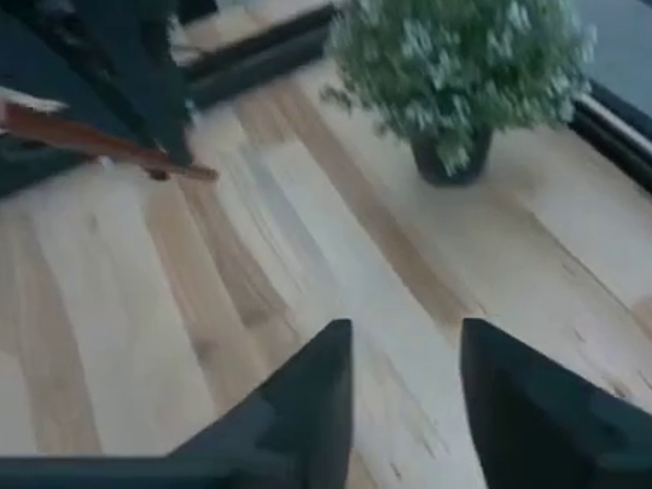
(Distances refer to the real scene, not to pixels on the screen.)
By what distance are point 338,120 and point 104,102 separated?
15.50 inches

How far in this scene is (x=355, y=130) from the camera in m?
0.58

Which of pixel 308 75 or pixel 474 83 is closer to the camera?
pixel 474 83

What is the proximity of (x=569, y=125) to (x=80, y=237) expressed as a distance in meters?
0.49

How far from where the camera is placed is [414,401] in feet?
1.32

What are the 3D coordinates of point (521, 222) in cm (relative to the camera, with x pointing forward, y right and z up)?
(47.9, 16.9, 2.0)

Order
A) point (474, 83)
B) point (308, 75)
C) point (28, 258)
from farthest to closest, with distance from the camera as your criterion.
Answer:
point (308, 75), point (28, 258), point (474, 83)

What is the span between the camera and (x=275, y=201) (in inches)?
21.30

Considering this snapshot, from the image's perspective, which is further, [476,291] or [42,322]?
[42,322]

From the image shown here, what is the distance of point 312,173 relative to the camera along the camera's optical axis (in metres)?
0.56

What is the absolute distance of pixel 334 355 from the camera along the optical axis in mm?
87

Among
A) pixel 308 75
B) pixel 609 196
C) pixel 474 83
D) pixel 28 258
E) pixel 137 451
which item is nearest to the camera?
pixel 474 83

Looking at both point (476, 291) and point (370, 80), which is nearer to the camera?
point (370, 80)

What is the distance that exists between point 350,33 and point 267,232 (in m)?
0.20

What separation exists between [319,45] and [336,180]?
213mm

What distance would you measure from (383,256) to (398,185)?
0.08 meters

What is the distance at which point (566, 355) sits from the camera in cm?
40.2

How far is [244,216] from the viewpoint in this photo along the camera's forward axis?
535mm

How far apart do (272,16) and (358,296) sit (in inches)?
17.05

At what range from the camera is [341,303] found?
1.515ft

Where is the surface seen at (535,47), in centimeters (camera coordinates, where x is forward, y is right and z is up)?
(37.0, 14.1, 13.3)

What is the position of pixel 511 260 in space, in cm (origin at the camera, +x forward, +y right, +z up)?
(45.7, 15.3, -1.3)

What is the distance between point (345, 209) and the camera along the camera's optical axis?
0.52 metres
